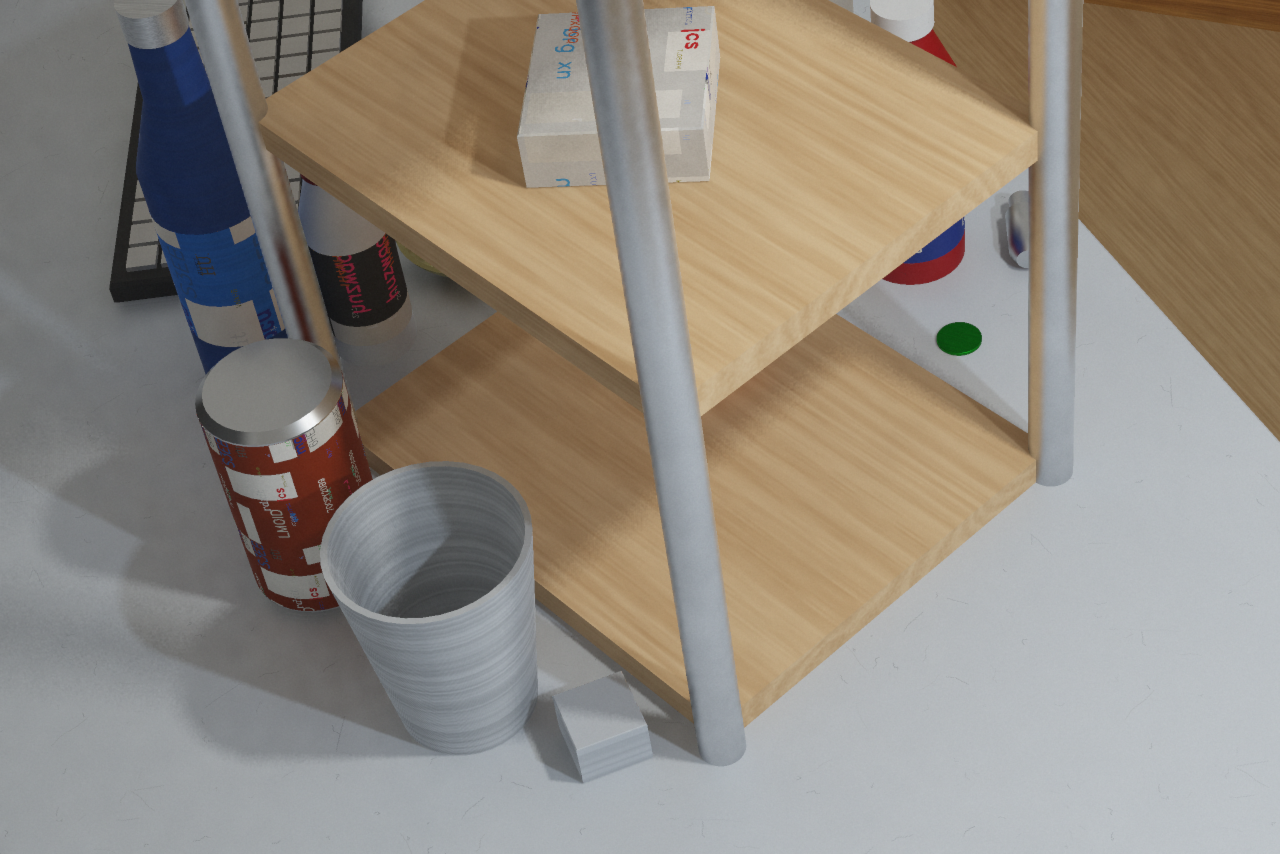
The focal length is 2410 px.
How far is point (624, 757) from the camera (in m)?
1.041
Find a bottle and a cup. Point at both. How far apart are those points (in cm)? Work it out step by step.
Bottle: at (357, 280), depth ~ 119.7 cm
Cup: at (435, 568), depth ~ 107.0 cm
Difference across the image ~ 14.4 cm
Depth difference = 119.7 - 107.0 = 12.7 cm
Total distance = sqrt(difference across the image**2 + depth difference**2) = sqrt(14.4**2 + 12.7**2) = 19.2 cm
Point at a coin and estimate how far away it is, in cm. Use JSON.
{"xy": [959, 338], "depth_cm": 120.2}
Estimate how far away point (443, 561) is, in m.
1.068
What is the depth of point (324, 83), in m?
1.058
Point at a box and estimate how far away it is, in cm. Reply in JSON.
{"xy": [568, 109], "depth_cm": 98.0}
